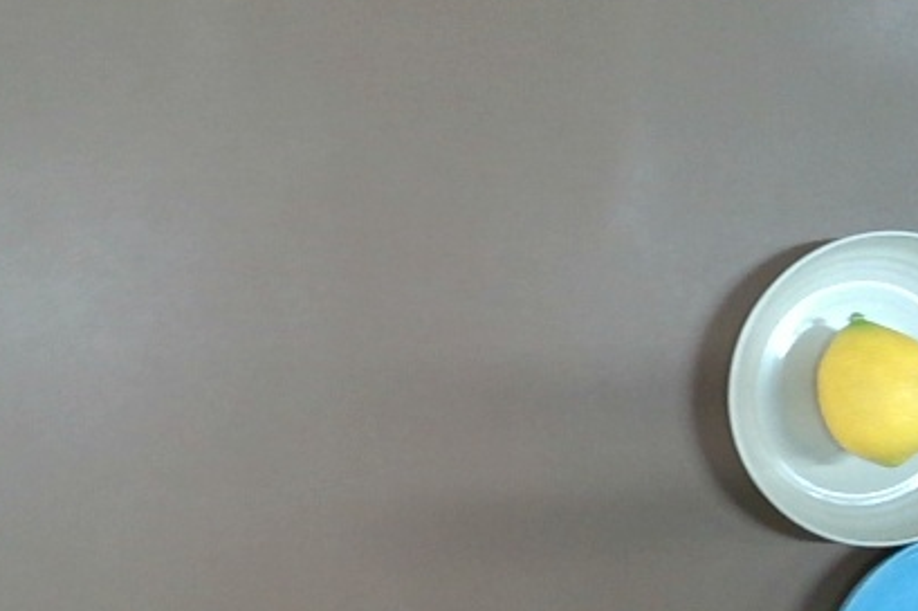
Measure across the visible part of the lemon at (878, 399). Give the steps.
Physical span ≈ 7.6 cm
Edges: (855, 455), (906, 335)
Apparent span = √((906 - 855)² + (455 - 335)²) = 130 px
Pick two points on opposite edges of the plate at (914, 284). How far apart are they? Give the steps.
Physical span ≈ 19.7 cm
Edges: (883, 232), (883, 544)
Apparent span = 544 - 232 = 312 px
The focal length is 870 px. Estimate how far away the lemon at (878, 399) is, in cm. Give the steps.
Depth = focal length × physical span / apparent span = 870 × 7.6 / 130 = 50.9 cm
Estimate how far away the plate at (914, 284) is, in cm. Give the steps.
Depth = focal length × physical span / apparent span = 870 × 19.7 / 312 = 54.9 cm
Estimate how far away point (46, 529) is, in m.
0.553
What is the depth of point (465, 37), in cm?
54.0
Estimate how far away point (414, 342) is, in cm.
55.2
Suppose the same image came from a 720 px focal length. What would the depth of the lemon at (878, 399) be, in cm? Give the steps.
Depth = focal length × physical span / apparent span = 720 × 7.6 / 130 = 42.1 cm
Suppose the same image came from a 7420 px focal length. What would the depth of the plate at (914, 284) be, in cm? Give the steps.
Depth = focal length × physical span / apparent span = 7420 × 19.7 / 312 = 468.5 cm
